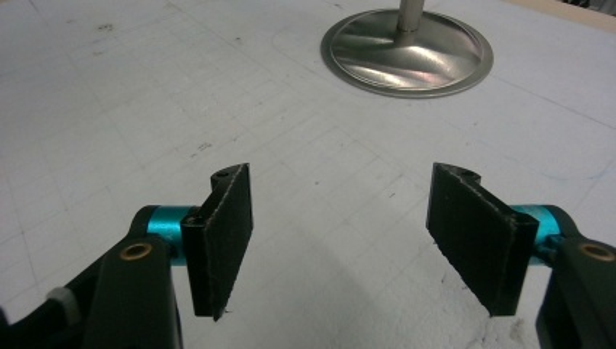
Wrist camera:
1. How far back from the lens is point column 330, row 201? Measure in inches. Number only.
7.2
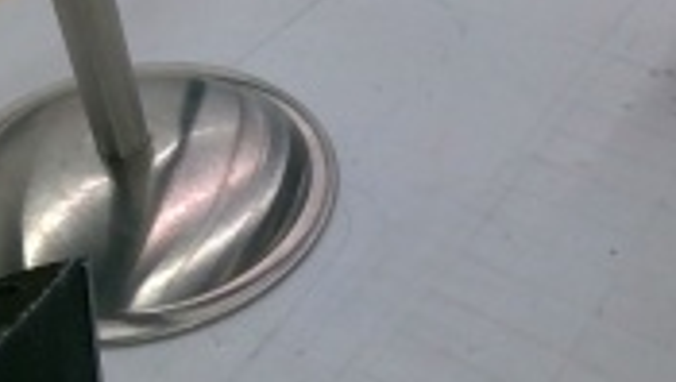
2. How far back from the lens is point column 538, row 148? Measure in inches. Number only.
12.7
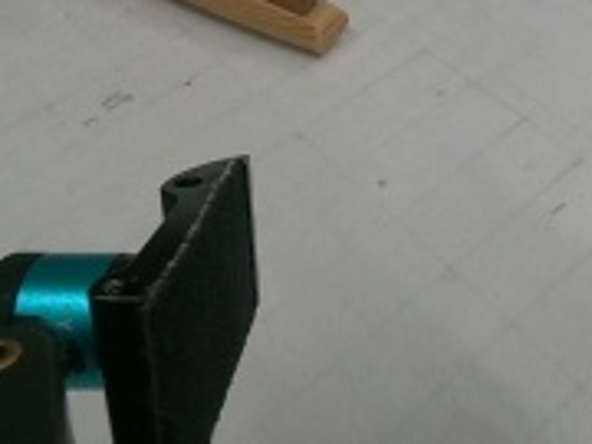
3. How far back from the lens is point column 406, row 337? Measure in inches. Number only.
6.2
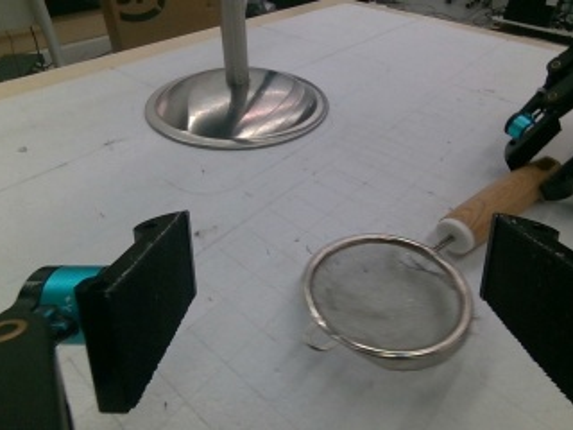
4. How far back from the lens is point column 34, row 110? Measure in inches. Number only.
12.3
